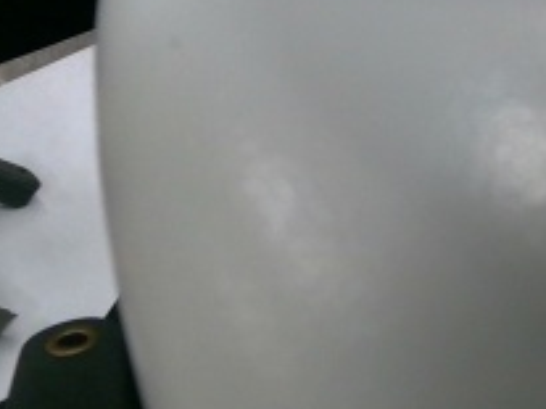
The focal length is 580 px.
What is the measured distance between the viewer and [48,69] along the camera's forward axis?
416mm

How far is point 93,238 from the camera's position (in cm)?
32.1

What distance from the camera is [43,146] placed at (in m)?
0.368

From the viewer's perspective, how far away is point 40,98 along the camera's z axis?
1.303ft

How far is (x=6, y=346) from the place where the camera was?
0.938ft

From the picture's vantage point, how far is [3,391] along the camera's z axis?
0.894ft

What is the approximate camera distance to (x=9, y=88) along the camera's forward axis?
40.5cm

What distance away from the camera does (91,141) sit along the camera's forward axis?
369 millimetres

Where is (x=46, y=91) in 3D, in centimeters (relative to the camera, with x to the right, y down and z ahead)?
(-15.2, -7.7, 40.2)

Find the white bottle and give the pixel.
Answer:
(510, 215)
